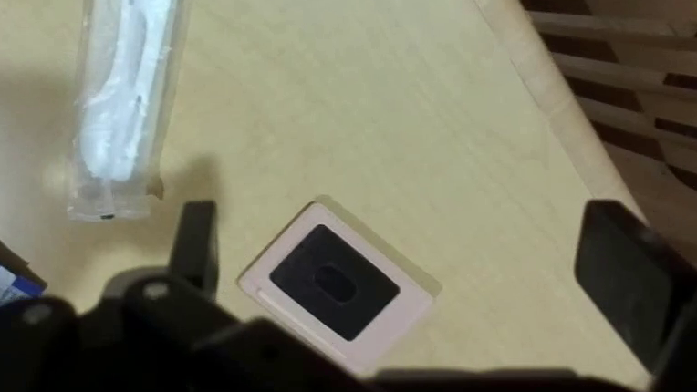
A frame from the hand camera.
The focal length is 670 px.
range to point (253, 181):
417 millimetres
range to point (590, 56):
548 millimetres
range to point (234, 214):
423 millimetres
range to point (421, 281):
466 millimetres
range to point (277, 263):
435 millimetres
